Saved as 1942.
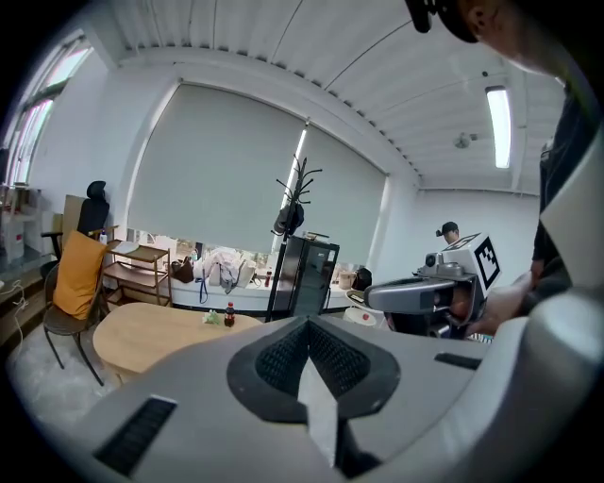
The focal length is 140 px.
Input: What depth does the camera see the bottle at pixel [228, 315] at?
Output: roughly 2.4 feet
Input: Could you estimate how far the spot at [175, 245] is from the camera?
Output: roughly 4.9 feet
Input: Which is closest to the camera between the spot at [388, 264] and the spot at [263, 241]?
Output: the spot at [263, 241]
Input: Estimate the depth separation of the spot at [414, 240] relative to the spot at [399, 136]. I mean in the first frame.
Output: roughly 3.0 feet
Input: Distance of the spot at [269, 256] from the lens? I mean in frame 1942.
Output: roughly 6.1 feet
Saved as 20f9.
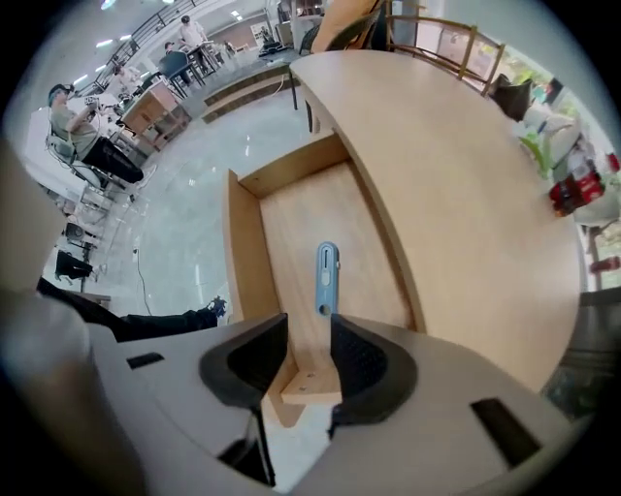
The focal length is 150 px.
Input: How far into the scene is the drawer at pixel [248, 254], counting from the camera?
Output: roughly 0.7 feet
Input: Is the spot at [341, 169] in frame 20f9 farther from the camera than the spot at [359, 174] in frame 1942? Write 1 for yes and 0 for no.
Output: 0
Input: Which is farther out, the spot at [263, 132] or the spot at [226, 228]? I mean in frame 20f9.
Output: the spot at [263, 132]
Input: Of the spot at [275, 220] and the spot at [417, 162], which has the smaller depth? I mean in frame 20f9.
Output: the spot at [417, 162]
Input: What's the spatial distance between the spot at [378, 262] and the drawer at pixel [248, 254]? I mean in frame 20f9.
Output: roughly 0.6 feet
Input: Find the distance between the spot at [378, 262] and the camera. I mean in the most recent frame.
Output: roughly 0.7 feet
